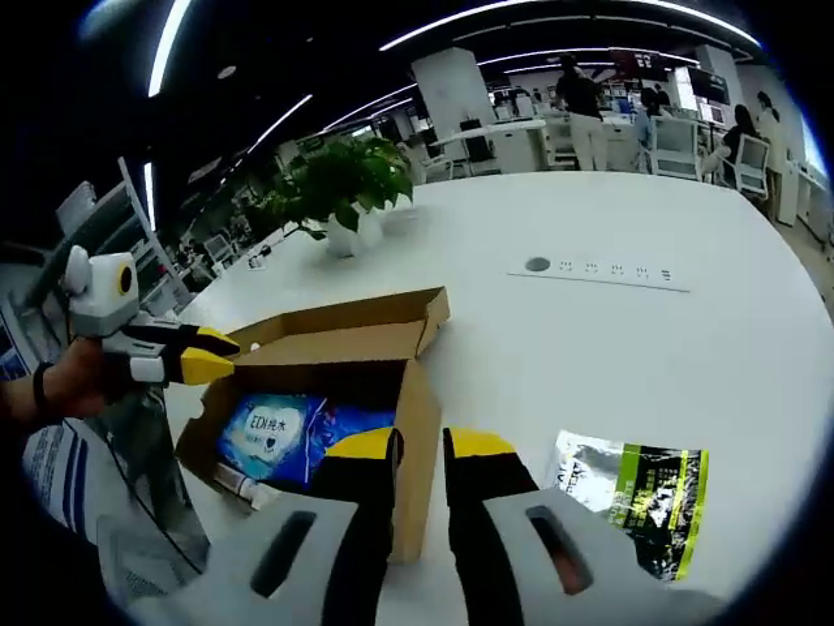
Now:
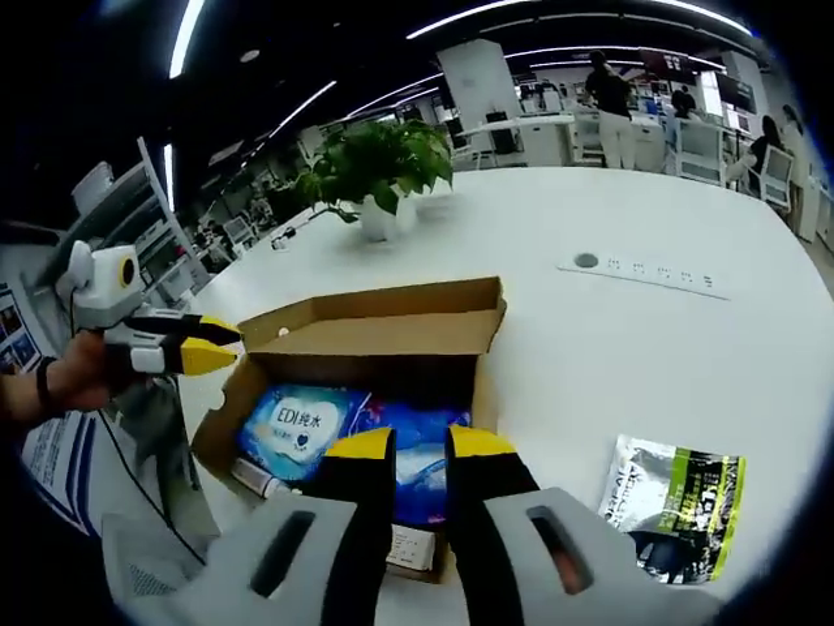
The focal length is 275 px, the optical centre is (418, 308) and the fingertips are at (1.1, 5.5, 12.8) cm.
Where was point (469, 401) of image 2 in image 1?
[396, 403]
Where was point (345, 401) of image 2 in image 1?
[305, 406]
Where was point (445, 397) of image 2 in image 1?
[387, 399]
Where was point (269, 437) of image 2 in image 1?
[243, 442]
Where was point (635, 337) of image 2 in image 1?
[583, 335]
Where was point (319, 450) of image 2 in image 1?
[285, 450]
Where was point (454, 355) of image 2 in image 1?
[391, 360]
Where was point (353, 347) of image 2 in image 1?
[315, 358]
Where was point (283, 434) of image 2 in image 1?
[255, 439]
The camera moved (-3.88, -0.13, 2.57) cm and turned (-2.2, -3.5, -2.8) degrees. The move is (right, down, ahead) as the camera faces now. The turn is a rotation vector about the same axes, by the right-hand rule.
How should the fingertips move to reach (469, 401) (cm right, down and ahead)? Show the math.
Same point in image 1: (396, 403)
Lens distortion: too large to triangulate
Depth by eye ≈ 22.1 cm
Right of the camera ≈ 4.4 cm
Down from the camera ≈ 7.9 cm
From the fingertips = (right, down, depth) - fingertips = (4.4, 7.9, 22.1) - (1.1, 5.5, 12.8) = (3.3, 2.4, 9.3) cm
Would closing now pinch that exact spot? no
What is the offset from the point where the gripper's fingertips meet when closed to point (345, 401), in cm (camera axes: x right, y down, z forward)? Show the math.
Same point in image 1: (305, 406)
Lens distortion: too large to triangulate
Depth by eye ≈ 25.9 cm
Right of the camera ≈ -7.3 cm
Down from the camera ≈ 9.3 cm
From the fingertips = (right, down, depth) - fingertips = (-7.3, 9.3, 25.9) - (1.1, 5.5, 12.8) = (-8.4, 3.8, 13.1) cm
Would closing now pinch that exact spot? no
